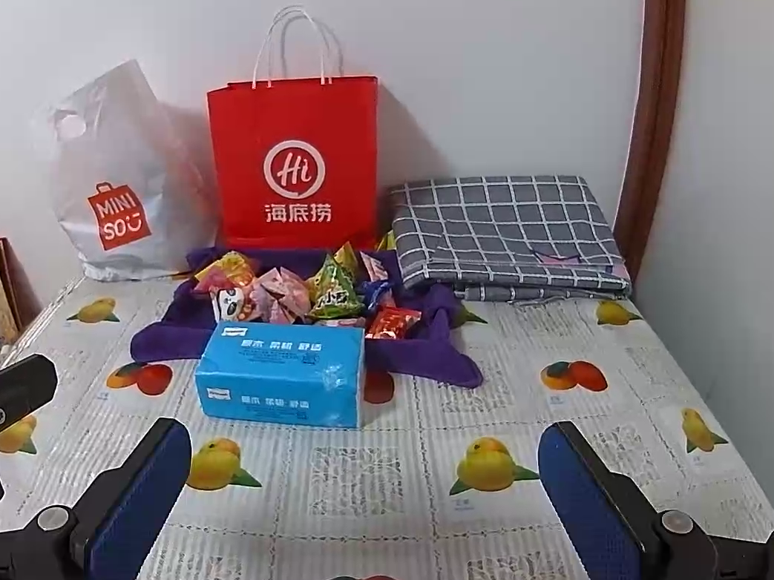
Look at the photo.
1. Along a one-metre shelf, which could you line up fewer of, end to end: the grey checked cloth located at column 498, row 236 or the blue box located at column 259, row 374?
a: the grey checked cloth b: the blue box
a
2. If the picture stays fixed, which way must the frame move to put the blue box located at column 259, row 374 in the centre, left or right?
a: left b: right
a
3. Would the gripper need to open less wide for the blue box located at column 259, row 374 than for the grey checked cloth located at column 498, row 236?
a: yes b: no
a
